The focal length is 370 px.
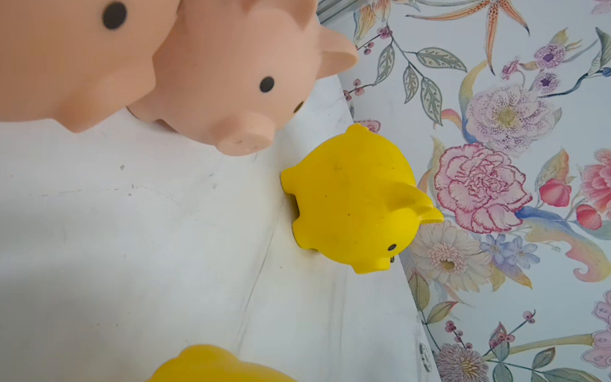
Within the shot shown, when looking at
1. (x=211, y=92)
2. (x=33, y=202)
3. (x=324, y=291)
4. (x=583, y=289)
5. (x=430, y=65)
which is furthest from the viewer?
(x=430, y=65)

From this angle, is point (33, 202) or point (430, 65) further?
point (430, 65)

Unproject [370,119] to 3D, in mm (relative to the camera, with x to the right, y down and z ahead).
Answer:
(119, -135, 814)

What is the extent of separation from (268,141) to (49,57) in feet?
0.413

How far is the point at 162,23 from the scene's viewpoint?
0.352ft

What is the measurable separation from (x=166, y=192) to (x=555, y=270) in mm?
713

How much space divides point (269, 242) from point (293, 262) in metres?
0.035

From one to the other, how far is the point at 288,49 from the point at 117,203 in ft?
0.342

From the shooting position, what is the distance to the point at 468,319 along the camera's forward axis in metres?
0.756

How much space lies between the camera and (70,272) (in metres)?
0.130

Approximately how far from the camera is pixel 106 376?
0.132 meters

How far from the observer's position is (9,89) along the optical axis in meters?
0.082

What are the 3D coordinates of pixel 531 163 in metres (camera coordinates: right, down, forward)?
(0.362, -0.041, 0.727)

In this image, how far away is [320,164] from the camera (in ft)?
1.088

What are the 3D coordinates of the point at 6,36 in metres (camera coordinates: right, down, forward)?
(-0.067, -0.033, 0.072)

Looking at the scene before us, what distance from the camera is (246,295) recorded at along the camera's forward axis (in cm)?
23.9

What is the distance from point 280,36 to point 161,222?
104 millimetres

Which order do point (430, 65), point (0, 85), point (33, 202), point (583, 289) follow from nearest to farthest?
1. point (0, 85)
2. point (33, 202)
3. point (583, 289)
4. point (430, 65)

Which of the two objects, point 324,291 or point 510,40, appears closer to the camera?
point 324,291

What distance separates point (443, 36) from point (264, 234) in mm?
629

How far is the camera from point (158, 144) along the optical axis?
204 mm

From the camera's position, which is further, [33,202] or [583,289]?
[583,289]

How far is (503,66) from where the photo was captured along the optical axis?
0.741 m
